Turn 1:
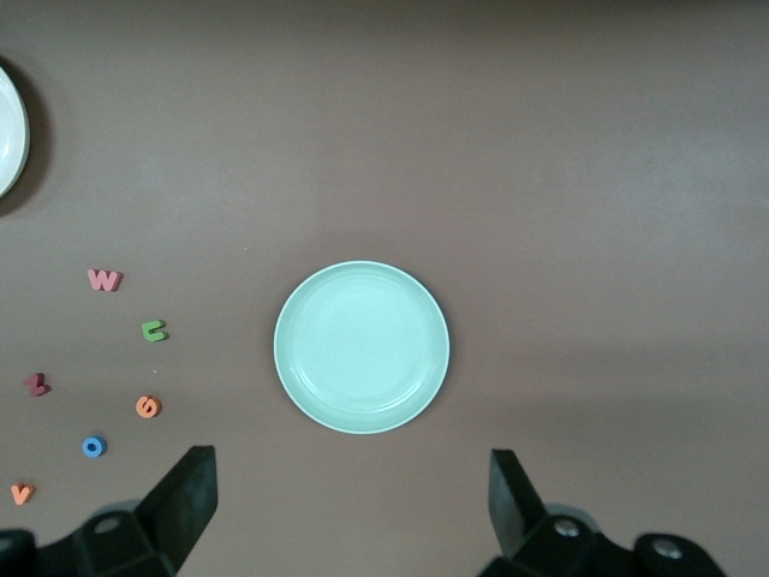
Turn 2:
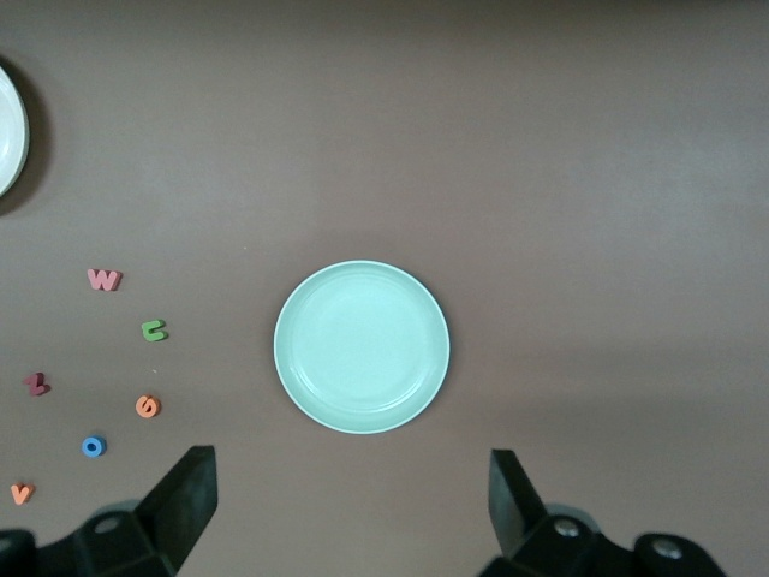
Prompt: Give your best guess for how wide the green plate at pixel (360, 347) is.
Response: My estimate is 20.0 cm.

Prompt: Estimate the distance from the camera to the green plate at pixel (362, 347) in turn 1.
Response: Roughly 54.4 cm.

